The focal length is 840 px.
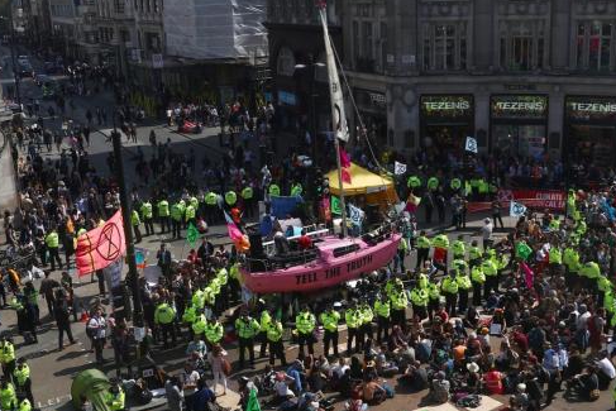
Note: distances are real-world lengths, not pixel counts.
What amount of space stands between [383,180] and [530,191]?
621 centimetres

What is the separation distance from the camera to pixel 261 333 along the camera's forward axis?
23757mm

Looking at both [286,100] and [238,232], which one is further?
[286,100]

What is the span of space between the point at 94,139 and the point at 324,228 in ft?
122

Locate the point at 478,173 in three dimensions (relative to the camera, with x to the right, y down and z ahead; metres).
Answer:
(8.24, -1.50, 40.45)

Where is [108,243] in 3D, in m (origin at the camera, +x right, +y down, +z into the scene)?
(-6.02, 1.17, 25.74)

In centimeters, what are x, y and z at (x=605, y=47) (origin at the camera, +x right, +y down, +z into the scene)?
(1517, -803, 4300)

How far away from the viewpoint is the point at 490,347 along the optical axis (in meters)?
23.9

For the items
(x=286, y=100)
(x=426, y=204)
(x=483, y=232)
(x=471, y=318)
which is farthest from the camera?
(x=286, y=100)

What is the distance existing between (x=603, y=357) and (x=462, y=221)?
1502cm

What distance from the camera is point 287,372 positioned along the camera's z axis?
21.6 meters

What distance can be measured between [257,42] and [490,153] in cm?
3298

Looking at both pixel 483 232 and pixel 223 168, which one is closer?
pixel 483 232

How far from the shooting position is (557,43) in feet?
143

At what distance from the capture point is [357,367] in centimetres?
2200

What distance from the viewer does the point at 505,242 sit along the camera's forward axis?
102 feet

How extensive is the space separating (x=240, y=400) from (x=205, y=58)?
54292mm

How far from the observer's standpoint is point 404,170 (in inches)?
1464

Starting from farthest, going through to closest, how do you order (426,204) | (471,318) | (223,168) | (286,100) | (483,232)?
1. (286,100)
2. (223,168)
3. (426,204)
4. (483,232)
5. (471,318)

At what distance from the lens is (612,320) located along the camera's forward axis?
23.6m

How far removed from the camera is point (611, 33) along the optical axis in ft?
140

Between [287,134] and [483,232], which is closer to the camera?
[483,232]

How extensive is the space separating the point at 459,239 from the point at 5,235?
68.3 ft
